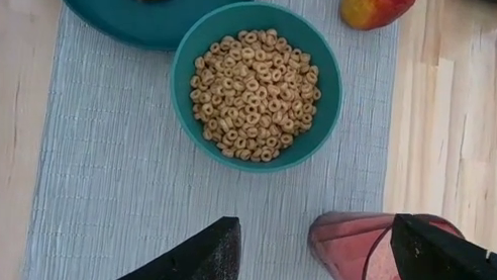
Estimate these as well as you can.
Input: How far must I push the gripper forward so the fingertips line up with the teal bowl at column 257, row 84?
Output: I'd say 210 mm.
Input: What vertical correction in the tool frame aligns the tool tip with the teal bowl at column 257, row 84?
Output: You'd move 21 mm up.
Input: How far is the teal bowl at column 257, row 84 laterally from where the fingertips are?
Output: 39 mm to the left, roughly.
